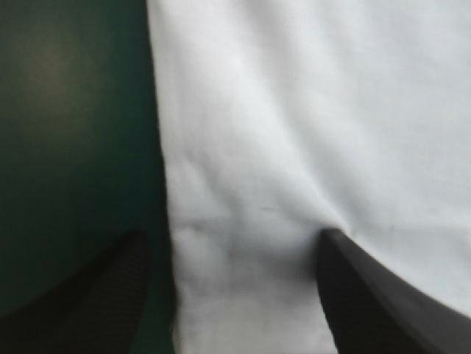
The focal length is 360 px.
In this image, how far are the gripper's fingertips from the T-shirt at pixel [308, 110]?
52 mm
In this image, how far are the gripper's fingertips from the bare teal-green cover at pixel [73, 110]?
67 mm
